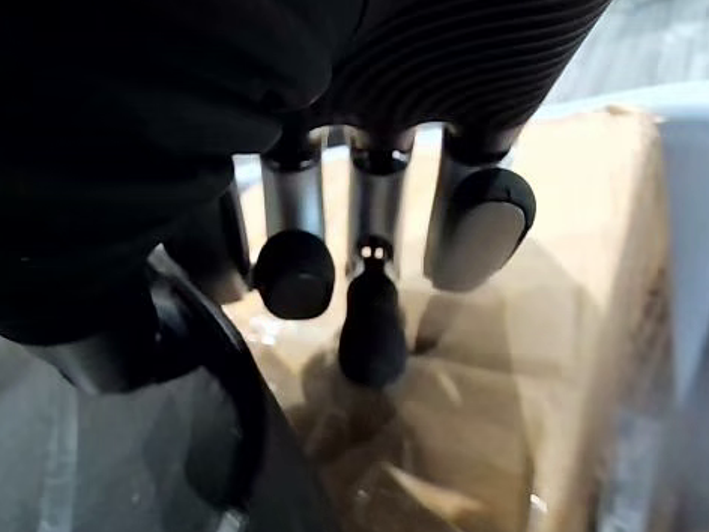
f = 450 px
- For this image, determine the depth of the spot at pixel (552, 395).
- Approx. 5.0 inches.
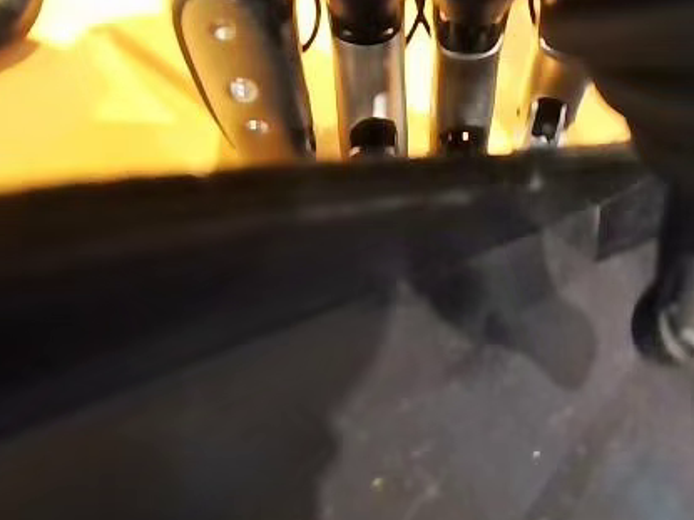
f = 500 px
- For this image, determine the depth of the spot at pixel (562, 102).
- Approx. 3.9 inches.
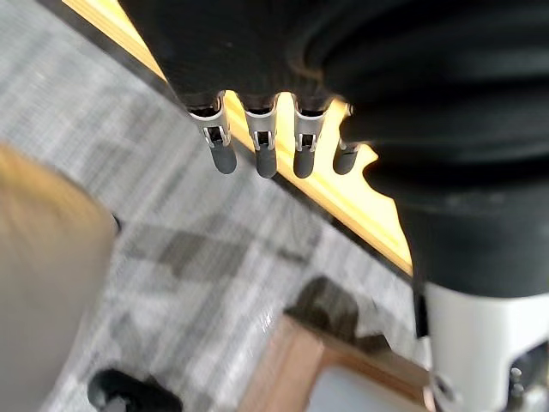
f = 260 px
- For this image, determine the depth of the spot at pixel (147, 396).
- Approx. 19.2 inches.
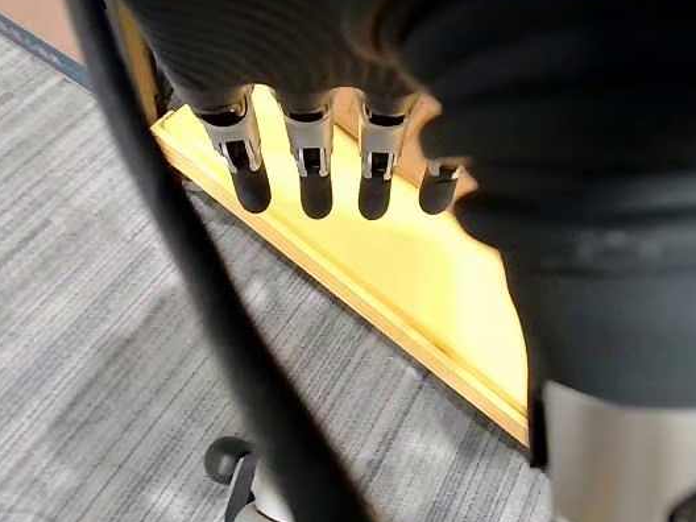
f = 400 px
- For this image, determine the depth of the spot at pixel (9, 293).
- Approx. 22.2 inches.
